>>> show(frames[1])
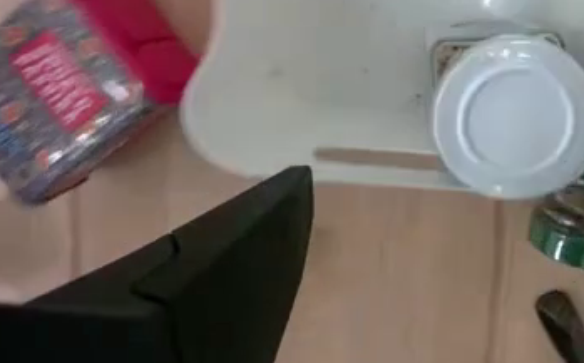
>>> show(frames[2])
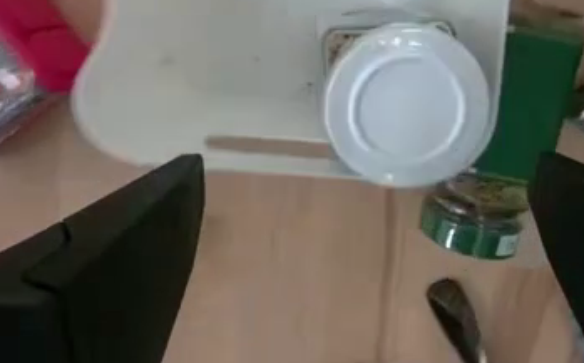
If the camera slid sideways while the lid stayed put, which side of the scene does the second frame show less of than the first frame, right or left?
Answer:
left
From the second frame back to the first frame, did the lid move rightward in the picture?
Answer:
yes
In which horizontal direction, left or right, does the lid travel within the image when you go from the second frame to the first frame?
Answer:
right
